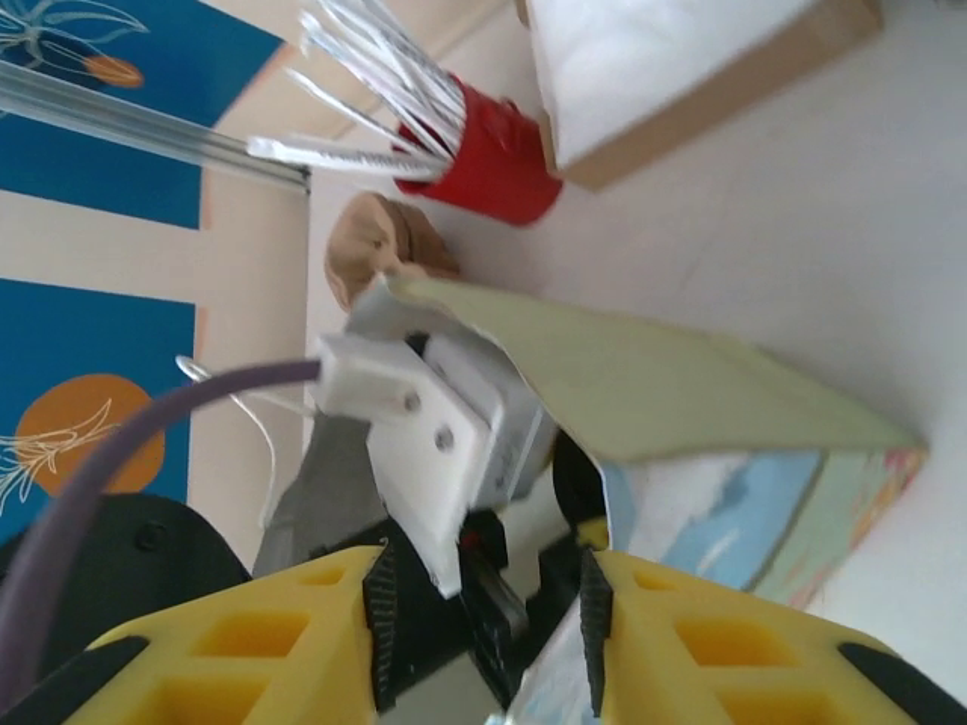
Question: Would taping a card over the left half of the image leave the brown box seen at 831,29 mostly uncovered?
Answer: yes

Question: To drag the brown box seen at 831,29 toward the middle of the image, which side of it do you hold, right or left?
Answer: left

